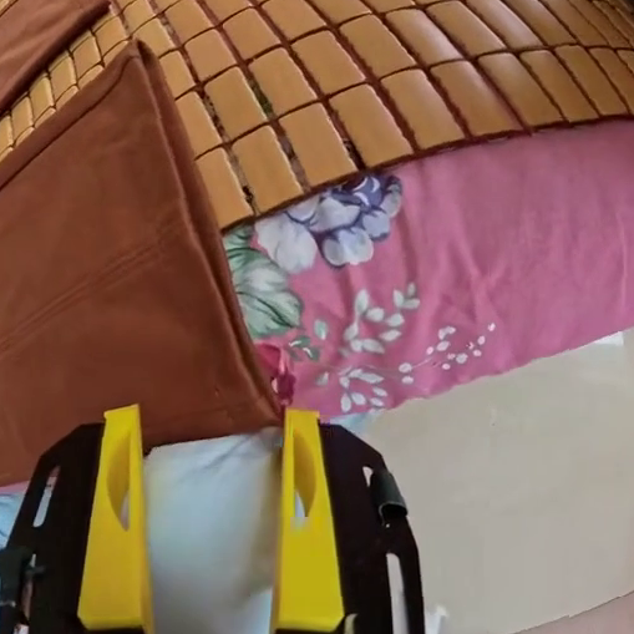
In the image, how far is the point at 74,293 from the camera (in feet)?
0.474

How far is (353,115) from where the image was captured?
13.2 centimetres

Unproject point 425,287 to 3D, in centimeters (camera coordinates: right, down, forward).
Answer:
(4.0, -1.2, 13.2)

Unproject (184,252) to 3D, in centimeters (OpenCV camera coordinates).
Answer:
(-5.1, -2.8, 13.5)

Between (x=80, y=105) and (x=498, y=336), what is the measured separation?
0.749 ft

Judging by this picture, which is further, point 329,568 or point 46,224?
point 46,224

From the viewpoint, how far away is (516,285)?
128 mm

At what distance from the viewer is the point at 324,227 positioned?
0.449ft

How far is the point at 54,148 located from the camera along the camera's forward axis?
5.94 inches

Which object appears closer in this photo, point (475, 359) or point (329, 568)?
point (329, 568)

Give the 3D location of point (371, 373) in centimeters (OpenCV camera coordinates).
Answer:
(2.4, 2.3, 14.9)

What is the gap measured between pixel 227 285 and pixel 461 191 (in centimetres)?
9.5

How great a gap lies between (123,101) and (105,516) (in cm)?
18.5

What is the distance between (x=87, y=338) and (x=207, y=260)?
7.3cm

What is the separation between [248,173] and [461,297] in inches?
3.69

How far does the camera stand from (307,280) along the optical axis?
139mm

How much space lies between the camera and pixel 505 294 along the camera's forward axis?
0.130 meters

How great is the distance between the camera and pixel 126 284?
140 millimetres

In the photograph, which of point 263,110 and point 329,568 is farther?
point 263,110

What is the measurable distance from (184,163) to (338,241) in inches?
2.82

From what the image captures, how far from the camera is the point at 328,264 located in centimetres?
13.7
